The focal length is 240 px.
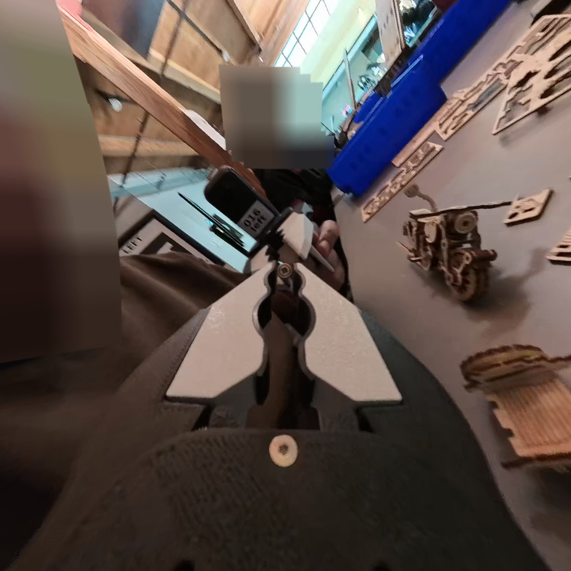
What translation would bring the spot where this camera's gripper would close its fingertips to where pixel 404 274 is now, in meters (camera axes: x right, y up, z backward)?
(0.131, -0.002, -0.113)

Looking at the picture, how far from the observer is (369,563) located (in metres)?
0.037

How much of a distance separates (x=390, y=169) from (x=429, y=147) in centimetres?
13.9

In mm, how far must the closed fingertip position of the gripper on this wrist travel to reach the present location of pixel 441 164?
355

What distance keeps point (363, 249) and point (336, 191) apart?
27.73 inches

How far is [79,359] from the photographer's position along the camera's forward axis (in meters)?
0.191

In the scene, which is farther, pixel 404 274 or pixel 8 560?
pixel 404 274

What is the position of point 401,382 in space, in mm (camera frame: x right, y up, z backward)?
(33, -27, -68)

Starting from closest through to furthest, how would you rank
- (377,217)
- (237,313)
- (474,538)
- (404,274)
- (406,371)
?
(474,538), (406,371), (237,313), (404,274), (377,217)

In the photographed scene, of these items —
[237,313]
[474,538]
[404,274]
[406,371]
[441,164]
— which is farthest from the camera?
[441,164]

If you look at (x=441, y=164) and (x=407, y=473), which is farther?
(x=441, y=164)

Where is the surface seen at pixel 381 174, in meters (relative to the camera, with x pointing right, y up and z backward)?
(0.239, 0.276, -0.595)

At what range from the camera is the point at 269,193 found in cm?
126.4

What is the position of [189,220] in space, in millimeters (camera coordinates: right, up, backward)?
(-1862, 1260, -4665)

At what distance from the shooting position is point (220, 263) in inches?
35.32

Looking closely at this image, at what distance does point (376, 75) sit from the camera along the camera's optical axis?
4.376 m

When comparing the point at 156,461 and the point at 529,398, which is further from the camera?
the point at 529,398

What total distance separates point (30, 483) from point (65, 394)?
5.1cm

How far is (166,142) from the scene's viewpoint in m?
4.693

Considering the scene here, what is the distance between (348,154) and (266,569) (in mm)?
681

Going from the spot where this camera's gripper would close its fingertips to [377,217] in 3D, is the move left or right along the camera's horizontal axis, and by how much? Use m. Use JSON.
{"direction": "right", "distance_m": 0.169}

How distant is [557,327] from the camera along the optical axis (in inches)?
4.93

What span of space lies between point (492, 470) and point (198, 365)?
5.65 inches

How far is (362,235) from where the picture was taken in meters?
0.445

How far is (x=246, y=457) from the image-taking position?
49 millimetres

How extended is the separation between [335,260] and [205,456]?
0.795 feet

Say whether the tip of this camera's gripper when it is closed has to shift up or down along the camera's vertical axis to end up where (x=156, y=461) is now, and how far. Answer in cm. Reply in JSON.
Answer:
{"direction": "down", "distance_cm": 5.0}
